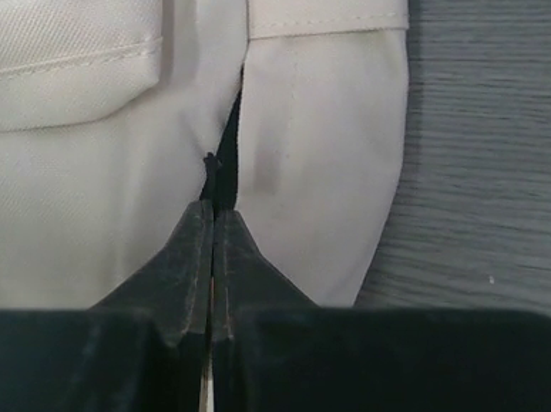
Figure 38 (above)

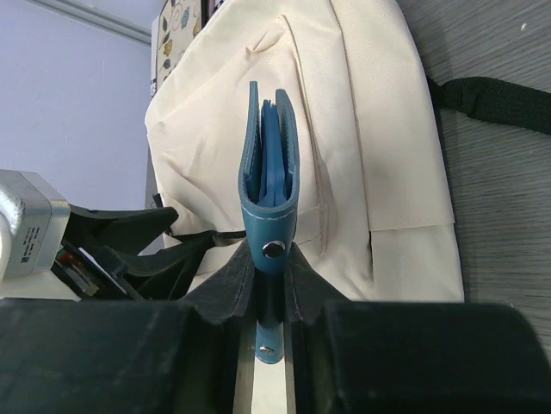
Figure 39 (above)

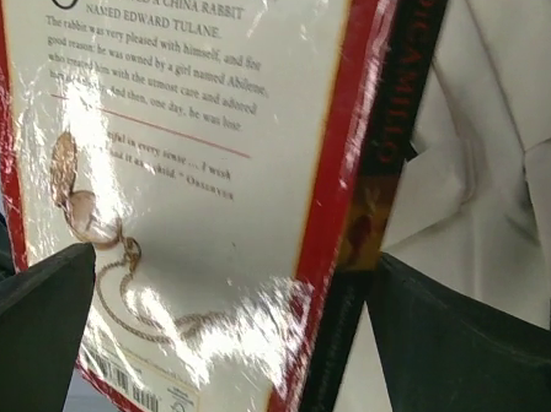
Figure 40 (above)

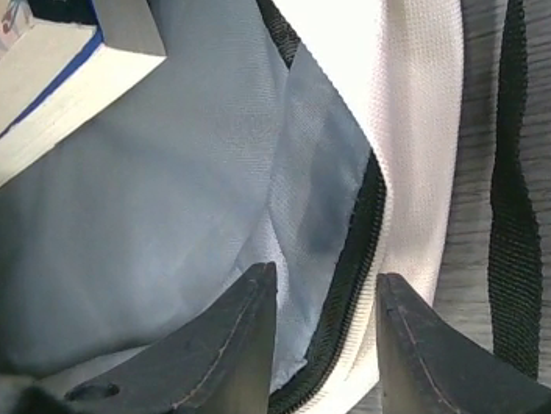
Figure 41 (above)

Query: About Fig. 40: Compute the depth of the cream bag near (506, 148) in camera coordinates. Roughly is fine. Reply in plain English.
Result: 28 centimeters from the camera.
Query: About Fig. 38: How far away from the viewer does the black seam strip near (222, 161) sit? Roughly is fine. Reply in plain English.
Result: Looks like 18 centimeters.
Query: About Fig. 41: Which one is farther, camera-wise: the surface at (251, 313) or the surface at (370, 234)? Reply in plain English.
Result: The surface at (370, 234) is more distant.
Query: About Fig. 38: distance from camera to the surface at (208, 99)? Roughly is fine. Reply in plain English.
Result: It's about 18 centimeters away.
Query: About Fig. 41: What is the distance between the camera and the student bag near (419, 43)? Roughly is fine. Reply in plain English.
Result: The student bag near (419, 43) sits about 13 centimeters away.
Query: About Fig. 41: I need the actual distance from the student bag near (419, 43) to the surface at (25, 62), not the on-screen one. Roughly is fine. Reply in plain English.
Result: I get 14 centimeters.
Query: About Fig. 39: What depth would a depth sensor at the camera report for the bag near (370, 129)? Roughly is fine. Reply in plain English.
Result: Depth: 20 centimeters.
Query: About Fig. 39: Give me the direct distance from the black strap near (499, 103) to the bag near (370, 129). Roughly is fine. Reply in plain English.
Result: About 7 centimeters apart.
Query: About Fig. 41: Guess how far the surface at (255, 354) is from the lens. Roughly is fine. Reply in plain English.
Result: Estimated at 11 centimeters.
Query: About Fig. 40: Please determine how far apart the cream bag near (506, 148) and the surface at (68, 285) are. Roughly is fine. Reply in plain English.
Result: 25 centimeters or so.
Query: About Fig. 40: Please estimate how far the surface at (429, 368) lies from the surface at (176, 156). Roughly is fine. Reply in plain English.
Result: Just about 8 centimeters.
